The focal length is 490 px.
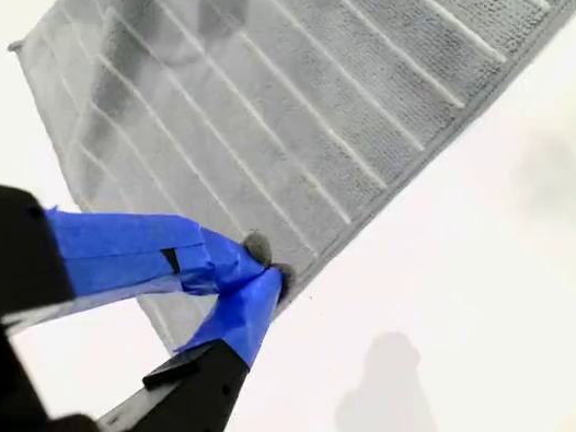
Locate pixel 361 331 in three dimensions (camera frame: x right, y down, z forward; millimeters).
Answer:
(35, 55, 234)

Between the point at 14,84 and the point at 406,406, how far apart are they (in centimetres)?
33.9

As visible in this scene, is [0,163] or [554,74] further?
[0,163]

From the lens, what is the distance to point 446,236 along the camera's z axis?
0.711ft

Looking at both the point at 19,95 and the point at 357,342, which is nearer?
the point at 357,342

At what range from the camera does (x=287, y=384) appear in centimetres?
25.2

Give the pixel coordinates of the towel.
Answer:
[288, 103]

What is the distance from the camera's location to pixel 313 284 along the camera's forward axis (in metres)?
0.248

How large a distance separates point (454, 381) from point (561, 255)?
0.070m

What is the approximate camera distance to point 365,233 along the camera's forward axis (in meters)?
0.236

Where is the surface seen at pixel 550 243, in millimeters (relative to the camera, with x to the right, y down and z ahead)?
(106, 11, 195)

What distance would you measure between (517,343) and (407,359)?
0.156ft

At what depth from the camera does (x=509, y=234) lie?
203 millimetres

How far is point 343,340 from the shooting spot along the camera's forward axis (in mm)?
238

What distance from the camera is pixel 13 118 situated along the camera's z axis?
1.199 feet

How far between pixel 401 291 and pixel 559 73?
11.2 cm

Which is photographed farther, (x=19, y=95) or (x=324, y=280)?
(x=19, y=95)

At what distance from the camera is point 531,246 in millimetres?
199
